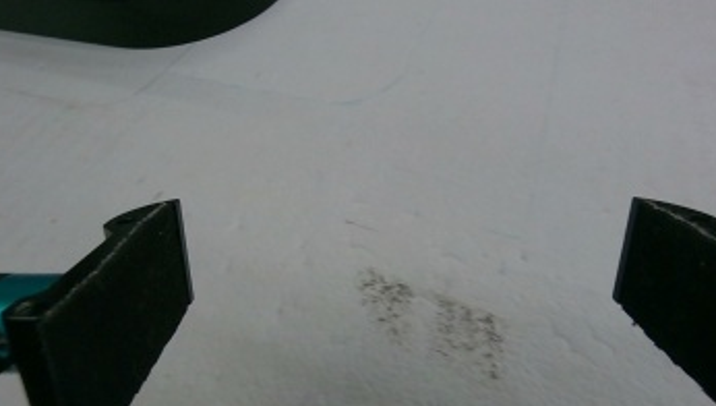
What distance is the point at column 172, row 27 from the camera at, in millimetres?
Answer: 259 mm
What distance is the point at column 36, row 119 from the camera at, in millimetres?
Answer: 234 mm
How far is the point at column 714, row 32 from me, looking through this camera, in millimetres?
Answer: 233 mm
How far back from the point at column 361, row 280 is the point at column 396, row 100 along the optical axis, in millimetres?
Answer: 59 mm
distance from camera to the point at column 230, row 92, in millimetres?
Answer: 234 mm
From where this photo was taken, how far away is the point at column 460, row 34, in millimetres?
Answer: 250 mm
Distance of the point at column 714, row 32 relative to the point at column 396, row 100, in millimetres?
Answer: 172 mm
